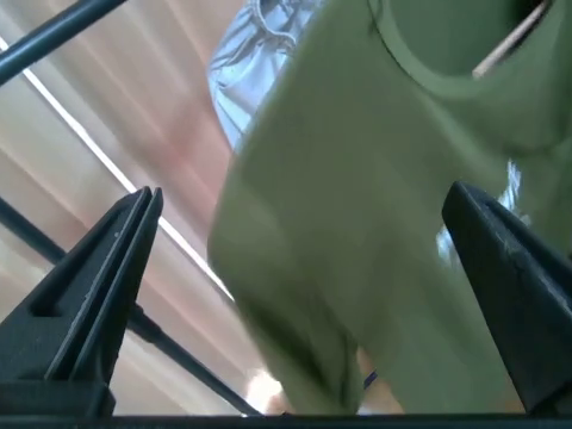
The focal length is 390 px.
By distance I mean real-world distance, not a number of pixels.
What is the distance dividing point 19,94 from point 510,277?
0.70m

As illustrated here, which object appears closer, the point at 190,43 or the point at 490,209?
the point at 490,209

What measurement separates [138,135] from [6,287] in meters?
0.38

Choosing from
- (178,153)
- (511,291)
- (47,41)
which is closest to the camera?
(511,291)

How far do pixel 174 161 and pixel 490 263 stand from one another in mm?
712

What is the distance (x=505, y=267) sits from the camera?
0.12 metres

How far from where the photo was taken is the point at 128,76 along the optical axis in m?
0.66

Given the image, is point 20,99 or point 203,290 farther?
point 203,290

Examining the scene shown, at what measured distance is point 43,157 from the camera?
646mm

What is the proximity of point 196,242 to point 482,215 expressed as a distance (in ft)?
2.42

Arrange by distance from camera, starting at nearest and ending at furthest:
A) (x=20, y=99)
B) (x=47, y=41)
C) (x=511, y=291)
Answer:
(x=511, y=291) → (x=47, y=41) → (x=20, y=99)

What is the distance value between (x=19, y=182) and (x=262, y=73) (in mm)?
466

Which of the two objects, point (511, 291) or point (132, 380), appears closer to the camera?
point (511, 291)

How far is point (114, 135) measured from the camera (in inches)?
25.90

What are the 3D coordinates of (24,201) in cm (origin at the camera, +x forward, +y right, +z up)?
(66.6, -46.2, 2.2)

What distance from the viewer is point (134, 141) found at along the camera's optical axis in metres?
0.69

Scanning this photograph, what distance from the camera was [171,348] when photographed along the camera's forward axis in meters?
0.56

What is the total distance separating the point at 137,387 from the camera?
0.96m

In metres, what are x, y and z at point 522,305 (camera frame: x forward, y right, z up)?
(0.110, 0.066, -0.026)

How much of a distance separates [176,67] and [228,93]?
0.18 m

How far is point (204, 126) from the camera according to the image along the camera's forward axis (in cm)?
75.0

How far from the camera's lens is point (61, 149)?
0.64 m

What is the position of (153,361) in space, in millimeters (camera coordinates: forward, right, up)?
(932, -323, -357)
